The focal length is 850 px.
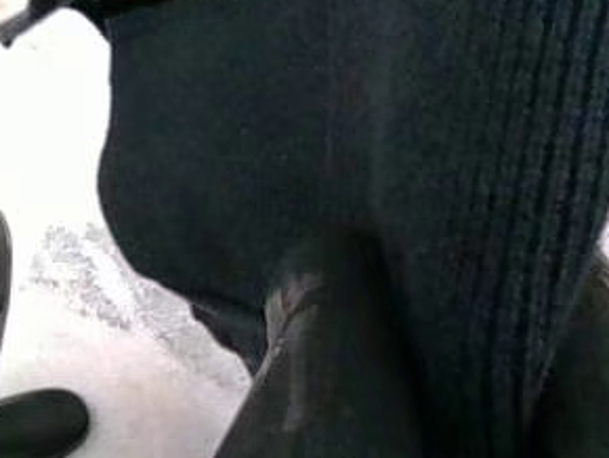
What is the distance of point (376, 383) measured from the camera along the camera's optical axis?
5.9cm

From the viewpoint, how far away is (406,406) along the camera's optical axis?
2.31 inches

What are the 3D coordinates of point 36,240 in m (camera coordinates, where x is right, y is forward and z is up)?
(-0.261, 0.847, -0.013)

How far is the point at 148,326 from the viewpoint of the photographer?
83.5cm

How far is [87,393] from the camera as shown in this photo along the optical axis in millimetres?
790

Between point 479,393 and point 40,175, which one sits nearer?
point 479,393

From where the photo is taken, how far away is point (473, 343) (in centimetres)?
6.1

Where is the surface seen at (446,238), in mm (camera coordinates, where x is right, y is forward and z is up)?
(10, 61, -1)

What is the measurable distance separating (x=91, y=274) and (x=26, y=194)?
0.348 feet

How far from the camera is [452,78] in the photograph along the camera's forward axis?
62mm

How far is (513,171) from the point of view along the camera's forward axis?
0.06 meters

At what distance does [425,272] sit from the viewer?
0.207ft

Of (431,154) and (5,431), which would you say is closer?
(431,154)

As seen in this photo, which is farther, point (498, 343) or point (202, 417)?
point (202, 417)

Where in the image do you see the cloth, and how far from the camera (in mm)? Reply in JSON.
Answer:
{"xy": [523, 47], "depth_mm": 59}

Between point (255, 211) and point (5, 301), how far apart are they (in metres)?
0.39
